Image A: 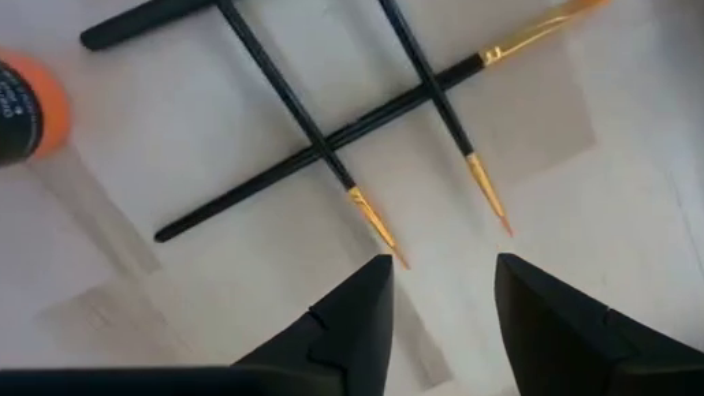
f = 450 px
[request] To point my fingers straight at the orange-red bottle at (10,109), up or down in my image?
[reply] Looks like up.
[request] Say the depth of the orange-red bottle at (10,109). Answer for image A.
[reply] Depth: 12.1 cm.
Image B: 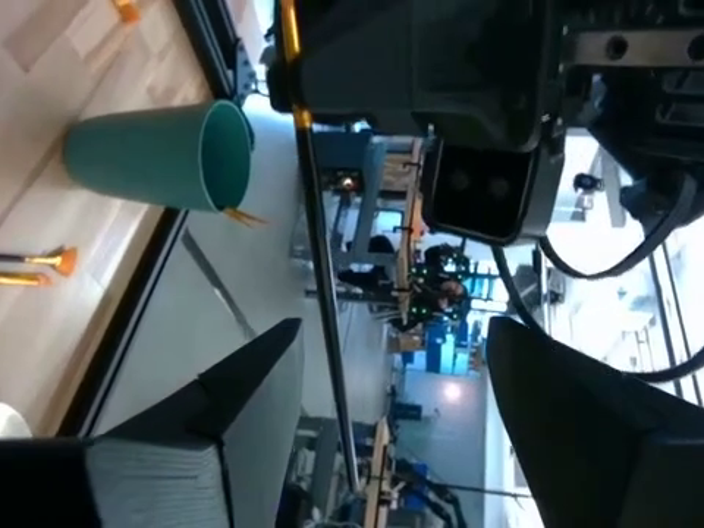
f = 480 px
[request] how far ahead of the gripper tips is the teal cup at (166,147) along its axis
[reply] Estimated 24.1 cm.
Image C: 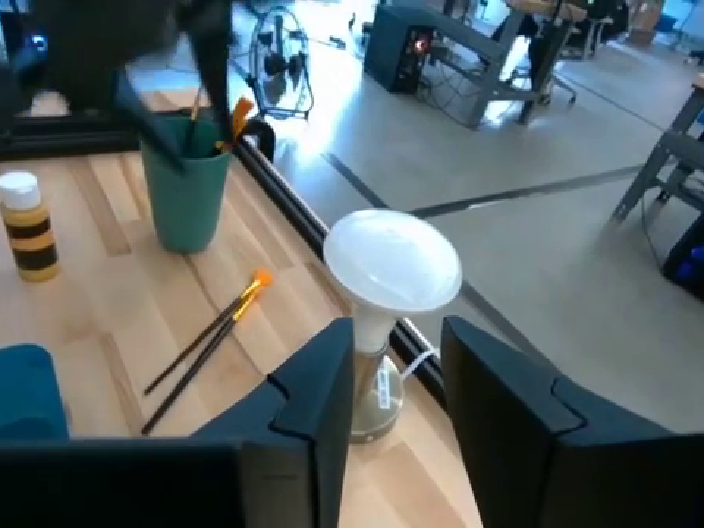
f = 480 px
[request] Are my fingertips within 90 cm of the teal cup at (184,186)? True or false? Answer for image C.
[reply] True
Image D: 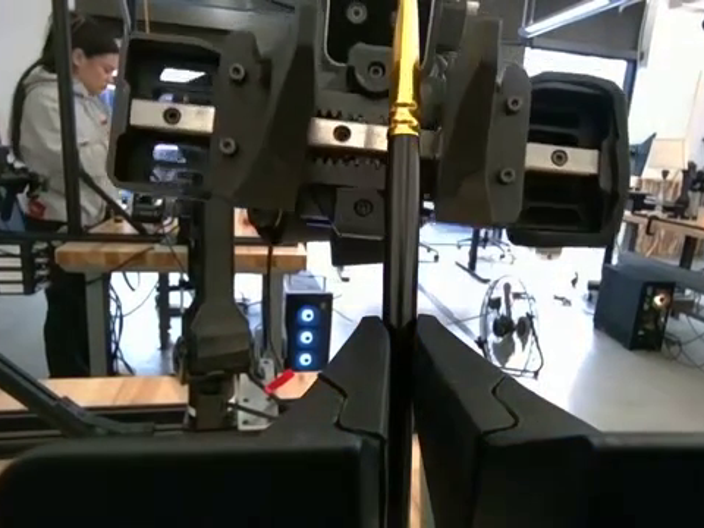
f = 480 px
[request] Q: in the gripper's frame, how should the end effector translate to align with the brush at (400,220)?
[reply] That's 0.2 cm to the left and 2.7 cm up.
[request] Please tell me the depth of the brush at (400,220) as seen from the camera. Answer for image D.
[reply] Close to 10.4 cm.
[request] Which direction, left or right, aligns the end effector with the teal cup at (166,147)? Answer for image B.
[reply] left
